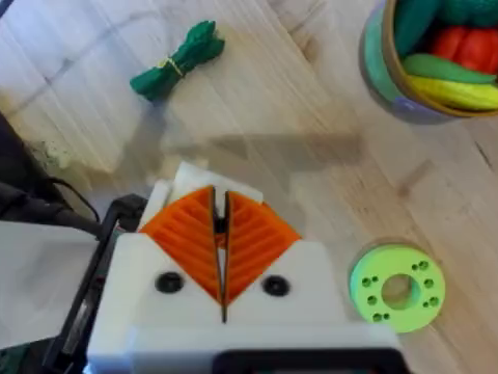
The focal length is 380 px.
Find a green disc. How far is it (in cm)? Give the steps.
Position in the image: (391, 260)
Edge pixels: (352, 269), (442, 304)
Size in pixels = sqrt((442 - 352)**2 + (304 - 269)**2) = 97 px
Real size ~ 9.2 cm
Distance from the camera = focal length * real size / size in pixels = 380 * 9.2 / 97 = 36.0 cm
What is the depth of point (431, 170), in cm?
38.3
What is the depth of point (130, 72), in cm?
38.9
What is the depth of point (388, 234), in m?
0.39
